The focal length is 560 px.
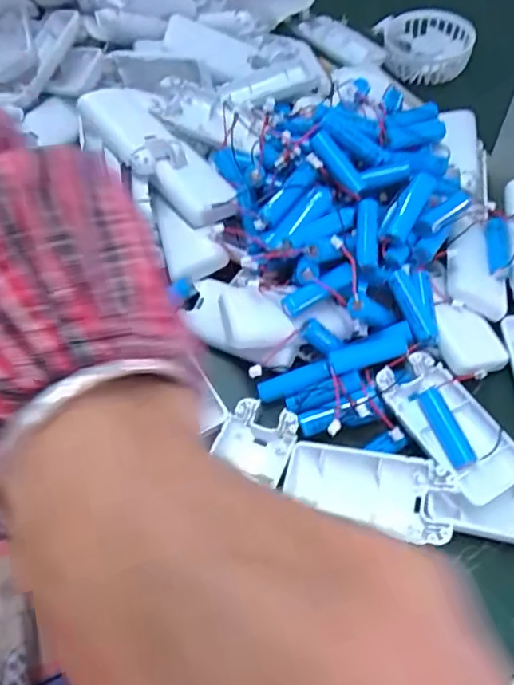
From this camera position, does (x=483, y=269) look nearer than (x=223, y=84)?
Yes

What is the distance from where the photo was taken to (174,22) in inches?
19.04

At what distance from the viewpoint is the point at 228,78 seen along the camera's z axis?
0.482 metres

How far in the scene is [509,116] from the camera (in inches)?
15.55

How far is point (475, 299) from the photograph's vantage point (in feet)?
1.191

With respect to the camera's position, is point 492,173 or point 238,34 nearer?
point 492,173

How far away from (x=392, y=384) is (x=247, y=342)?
92 millimetres

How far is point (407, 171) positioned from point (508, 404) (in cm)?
16.7

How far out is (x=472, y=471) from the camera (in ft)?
1.017

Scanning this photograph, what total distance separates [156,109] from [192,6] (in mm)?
140

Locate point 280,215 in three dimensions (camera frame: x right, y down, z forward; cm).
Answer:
(1.6, -8.2, 36.5)

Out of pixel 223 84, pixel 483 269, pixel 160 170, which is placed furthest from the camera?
pixel 223 84

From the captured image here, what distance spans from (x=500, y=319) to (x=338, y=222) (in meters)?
0.128

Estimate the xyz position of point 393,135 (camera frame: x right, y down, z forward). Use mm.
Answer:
(95, -143, 388)

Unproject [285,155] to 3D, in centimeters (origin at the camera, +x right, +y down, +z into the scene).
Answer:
(1.9, -12.4, 37.3)

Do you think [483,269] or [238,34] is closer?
[483,269]

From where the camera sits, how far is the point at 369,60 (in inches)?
21.10

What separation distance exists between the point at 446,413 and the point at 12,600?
309 millimetres

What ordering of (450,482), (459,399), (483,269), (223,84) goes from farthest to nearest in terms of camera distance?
(223,84) > (483,269) > (459,399) > (450,482)

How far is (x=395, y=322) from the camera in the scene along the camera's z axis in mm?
359

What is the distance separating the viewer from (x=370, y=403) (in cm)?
33.5

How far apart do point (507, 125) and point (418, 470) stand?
0.857ft

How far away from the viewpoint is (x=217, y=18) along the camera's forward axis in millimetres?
504
